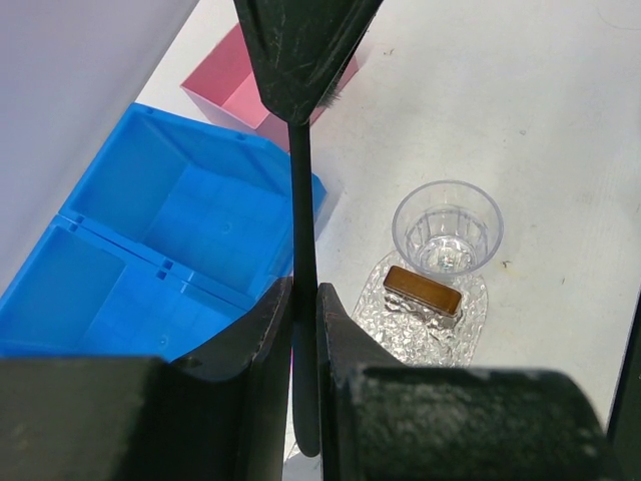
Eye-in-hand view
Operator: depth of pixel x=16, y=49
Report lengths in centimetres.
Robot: Somewhere near 50.5 centimetres.
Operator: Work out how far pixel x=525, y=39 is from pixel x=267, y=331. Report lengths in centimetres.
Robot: Close to 51.6 centimetres.
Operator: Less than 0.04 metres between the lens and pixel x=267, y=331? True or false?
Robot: false
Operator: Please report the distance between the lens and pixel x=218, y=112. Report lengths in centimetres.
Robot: Somewhere near 48.1 centimetres.
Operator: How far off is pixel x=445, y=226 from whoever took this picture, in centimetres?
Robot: Roughly 38.6 centimetres.
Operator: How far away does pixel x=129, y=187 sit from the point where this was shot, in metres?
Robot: Looks like 0.471 metres.
